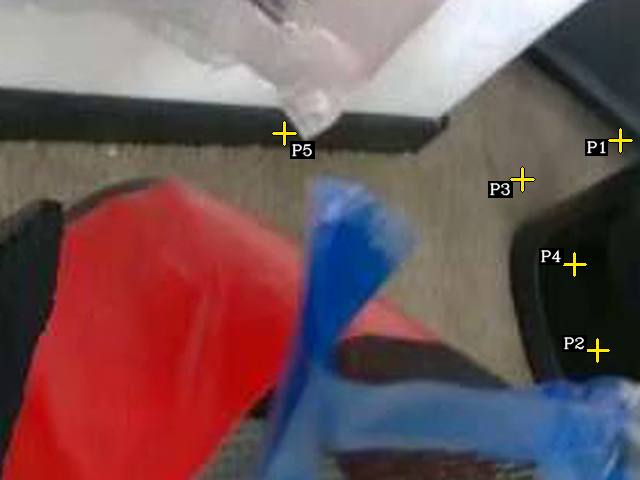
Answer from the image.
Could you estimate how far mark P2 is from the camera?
84.0 centimeters.
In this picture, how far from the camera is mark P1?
Estimated at 123.5 centimeters.
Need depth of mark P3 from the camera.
It's 101.7 centimeters away.
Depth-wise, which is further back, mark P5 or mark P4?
I think mark P4.
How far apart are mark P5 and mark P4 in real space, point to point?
I'd say 37.0 centimeters.
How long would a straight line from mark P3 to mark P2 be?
roughly 23.7 centimeters
